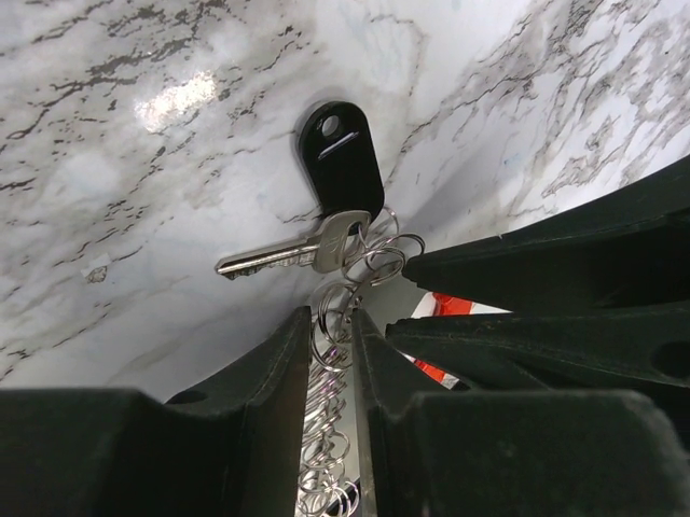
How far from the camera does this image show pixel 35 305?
0.303ft

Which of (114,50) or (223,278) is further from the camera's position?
(223,278)

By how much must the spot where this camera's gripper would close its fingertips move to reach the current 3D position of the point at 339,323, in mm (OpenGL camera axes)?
(3, -5, -19)

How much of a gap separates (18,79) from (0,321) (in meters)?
0.051

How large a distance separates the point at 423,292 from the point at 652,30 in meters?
0.192

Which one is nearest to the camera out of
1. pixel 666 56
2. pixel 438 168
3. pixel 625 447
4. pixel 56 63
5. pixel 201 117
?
pixel 625 447

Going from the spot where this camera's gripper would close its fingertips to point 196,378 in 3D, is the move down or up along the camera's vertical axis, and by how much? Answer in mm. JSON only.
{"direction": "down", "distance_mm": 18}

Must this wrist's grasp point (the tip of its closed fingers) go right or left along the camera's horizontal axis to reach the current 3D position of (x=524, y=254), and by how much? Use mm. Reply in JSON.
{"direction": "right", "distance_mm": 61}

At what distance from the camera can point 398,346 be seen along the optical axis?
0.141m

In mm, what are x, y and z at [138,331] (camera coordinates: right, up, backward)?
(-56, -18, -112)

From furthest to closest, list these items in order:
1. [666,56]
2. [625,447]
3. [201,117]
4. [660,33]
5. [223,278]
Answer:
[666,56] > [660,33] > [223,278] > [201,117] > [625,447]

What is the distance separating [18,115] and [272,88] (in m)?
0.052

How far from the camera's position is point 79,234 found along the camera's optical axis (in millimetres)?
91

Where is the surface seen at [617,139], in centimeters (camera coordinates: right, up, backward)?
(17.1, 7.9, -26.5)

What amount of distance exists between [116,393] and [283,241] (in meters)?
0.098

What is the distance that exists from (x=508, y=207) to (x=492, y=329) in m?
0.113

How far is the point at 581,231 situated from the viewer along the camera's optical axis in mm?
121

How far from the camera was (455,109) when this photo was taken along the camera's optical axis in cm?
15.2

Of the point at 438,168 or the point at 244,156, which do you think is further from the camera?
the point at 438,168

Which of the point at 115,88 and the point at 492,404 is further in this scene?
the point at 115,88

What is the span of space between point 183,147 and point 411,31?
7.4 cm

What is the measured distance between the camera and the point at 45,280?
3.60 inches

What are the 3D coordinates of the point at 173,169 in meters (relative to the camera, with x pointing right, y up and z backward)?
(-0.041, 0.022, -0.098)

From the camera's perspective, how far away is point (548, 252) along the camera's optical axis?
0.128 meters

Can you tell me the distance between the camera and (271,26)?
9.7 centimetres

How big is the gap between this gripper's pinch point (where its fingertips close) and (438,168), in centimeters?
7.0

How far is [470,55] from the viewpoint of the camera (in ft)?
0.470
